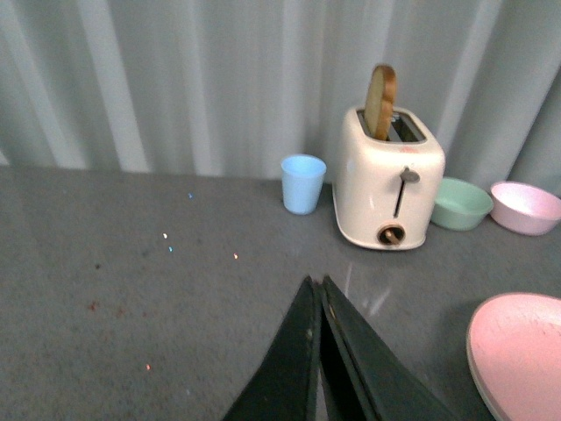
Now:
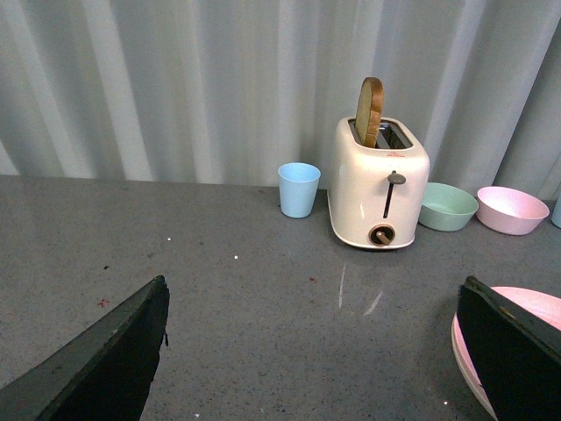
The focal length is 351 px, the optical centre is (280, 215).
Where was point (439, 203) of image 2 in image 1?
[452, 200]
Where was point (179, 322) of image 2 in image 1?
[174, 328]
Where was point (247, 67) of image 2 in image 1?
[249, 53]
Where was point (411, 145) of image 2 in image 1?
[424, 138]
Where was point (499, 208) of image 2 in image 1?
[514, 206]
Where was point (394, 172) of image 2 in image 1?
[406, 169]
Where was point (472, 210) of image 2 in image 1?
[487, 209]
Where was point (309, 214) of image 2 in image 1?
[314, 210]
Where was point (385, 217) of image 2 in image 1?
[395, 216]
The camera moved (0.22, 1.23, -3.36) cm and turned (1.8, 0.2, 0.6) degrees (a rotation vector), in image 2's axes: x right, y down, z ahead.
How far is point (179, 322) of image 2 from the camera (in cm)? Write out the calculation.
In image 1: (174, 328)
Lens distortion: small
With the camera's turn undone = (174, 328) rotated by (-1.8, -0.2, -0.6) degrees = (173, 342)
Parallax in y = 342 − 322 = 20 px
Pixels from centre = 342 − 215 = 127 px
Depth = (focal length × move down − pixels from centre × move ahead) ÷ parallax = (351 × 1.23 − 127 × (-3.36)) ÷ 20 = (431.73 − (-426.72)) ÷ 20 = 858.45 ÷ 20 = 42.9 cm
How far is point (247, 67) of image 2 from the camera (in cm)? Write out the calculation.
In image 1: (249, 53)
Lens distortion: small
With the camera's turn undone = (249, 53) rotated by (-1.8, -0.2, -0.6) degrees = (247, 66)
Parallax in y = 66 − 67 = -1 px, too small to triangulate
Depth ≈ 65.3 cm
